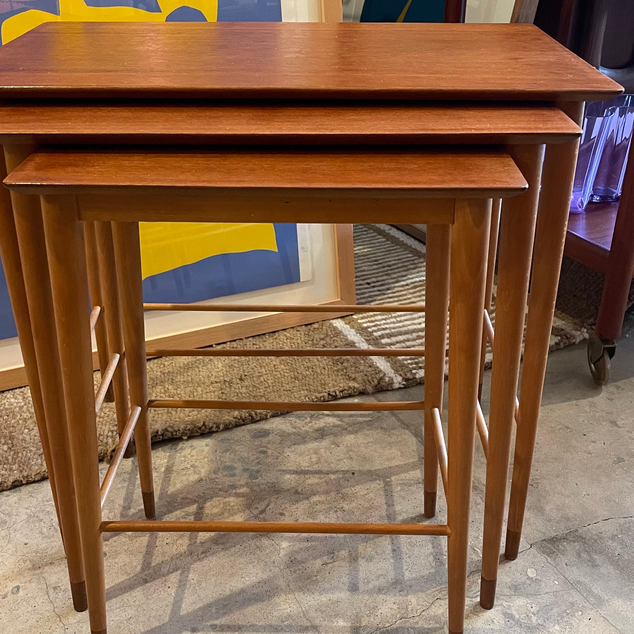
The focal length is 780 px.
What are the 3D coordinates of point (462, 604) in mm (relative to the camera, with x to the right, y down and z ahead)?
(173, 341, 917)

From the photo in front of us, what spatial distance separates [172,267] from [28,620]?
0.81m

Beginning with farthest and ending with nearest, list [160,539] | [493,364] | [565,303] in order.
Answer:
1. [565,303]
2. [160,539]
3. [493,364]

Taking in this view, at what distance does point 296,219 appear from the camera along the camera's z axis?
28.5 inches

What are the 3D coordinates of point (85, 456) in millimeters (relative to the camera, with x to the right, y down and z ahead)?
(-251, 151, 835)

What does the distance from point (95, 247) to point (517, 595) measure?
763mm

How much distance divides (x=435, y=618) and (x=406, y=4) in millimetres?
1684

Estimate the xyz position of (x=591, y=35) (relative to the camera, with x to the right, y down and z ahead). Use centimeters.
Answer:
(63, -64, 181)

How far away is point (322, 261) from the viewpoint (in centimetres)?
176

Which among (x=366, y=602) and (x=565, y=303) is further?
(x=565, y=303)

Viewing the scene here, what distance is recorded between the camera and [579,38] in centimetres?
183

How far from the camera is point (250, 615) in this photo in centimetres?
103

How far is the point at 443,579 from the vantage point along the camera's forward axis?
108cm

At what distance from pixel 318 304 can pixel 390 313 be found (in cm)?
19

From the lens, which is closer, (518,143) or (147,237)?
(518,143)

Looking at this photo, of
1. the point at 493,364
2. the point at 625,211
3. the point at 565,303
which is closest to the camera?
the point at 493,364

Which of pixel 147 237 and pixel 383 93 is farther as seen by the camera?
pixel 147 237

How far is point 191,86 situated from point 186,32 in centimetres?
31

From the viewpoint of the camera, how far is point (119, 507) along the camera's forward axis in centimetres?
124

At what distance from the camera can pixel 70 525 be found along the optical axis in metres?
0.94

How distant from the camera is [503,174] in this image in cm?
69

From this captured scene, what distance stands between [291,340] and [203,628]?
0.79 meters

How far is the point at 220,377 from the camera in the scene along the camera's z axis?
158cm
